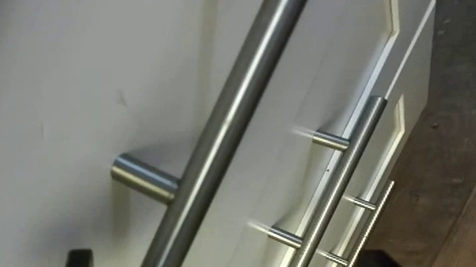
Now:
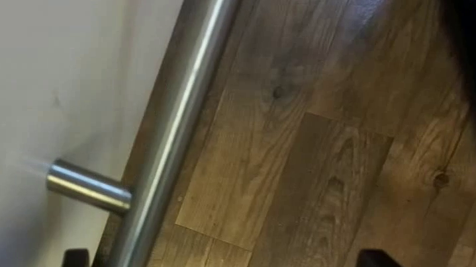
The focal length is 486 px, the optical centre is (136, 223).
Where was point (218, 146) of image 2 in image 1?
[467, 242]
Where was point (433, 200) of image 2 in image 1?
out of view
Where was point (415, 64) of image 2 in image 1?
out of view
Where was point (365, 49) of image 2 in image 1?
out of view
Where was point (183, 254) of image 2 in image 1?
out of view
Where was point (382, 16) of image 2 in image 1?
out of view
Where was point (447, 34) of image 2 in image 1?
out of view
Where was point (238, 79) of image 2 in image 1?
out of view
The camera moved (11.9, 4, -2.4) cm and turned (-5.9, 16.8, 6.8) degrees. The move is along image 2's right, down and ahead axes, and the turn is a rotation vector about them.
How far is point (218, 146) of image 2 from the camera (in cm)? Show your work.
Match in image 1: (467, 242)
Lens distortion: small
With the camera's turn undone = (467, 242) rotated by (5.9, -16.8, -6.8) degrees = (287, 166)
Parallax in x = 287 − 218 = 69 px
Pixels from centre = 287 − 136 = 151 px
Depth = (focal length × move right − pixels from centre × move ahead) / parallax = (486 × 11.9 − 151 × (-2.4)) / 69 = (5783.4 − (-362.4)) / 69 = 6145.8 / 69 = 89.1 cm
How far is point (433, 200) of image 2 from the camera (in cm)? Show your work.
Match in image 1: out of view, so can't triangulate
Estimated depth ≈ 81.4 cm
